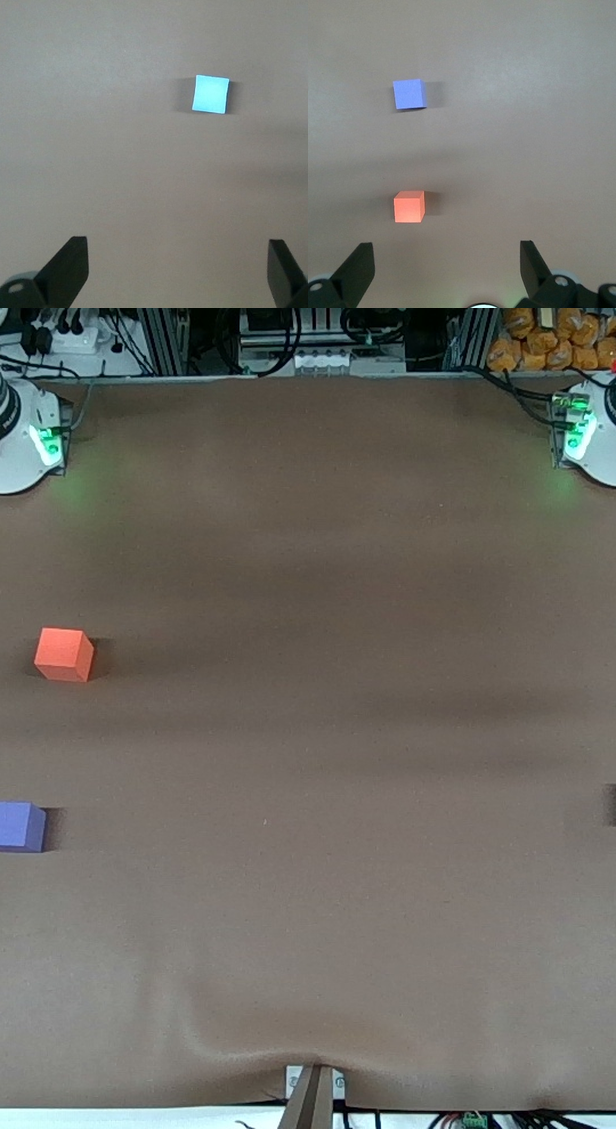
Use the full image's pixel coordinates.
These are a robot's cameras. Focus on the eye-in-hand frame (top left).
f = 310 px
the blue block near (x=211, y=93) lateral position vs fingertips (millimetres): right by 34
gripper approach distance the blue block near (x=211, y=93) (millimetres): 384
Image vertical correction to aim the fingers at the blue block near (x=211, y=93): up
